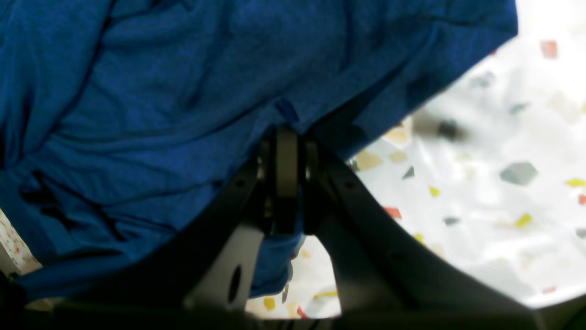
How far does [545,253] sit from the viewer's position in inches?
5.22

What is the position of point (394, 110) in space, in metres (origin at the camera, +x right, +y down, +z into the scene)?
(0.049, -0.027, 0.122)

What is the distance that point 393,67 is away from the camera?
11.4 cm

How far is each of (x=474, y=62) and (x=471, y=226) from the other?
9.0cm

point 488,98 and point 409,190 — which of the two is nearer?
point 488,98

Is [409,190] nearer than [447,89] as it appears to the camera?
No

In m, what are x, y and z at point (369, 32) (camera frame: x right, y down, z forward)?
(0.034, -0.060, 0.113)

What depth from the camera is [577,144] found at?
0.111m

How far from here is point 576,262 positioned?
12.8cm

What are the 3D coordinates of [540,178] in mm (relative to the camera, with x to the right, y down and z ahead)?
(121, 6, 122)

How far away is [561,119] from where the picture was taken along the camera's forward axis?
0.361 ft

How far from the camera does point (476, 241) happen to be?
0.144 m

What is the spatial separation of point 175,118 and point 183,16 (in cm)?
5.8

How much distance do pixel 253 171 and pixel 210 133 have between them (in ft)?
0.260

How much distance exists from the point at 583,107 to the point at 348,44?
0.344 ft

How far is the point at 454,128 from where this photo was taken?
0.127 metres

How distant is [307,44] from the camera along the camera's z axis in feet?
0.396

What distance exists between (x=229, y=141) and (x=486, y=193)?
14.6 cm

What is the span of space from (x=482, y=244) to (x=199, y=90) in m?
0.187

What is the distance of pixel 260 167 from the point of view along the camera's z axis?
9.0 centimetres
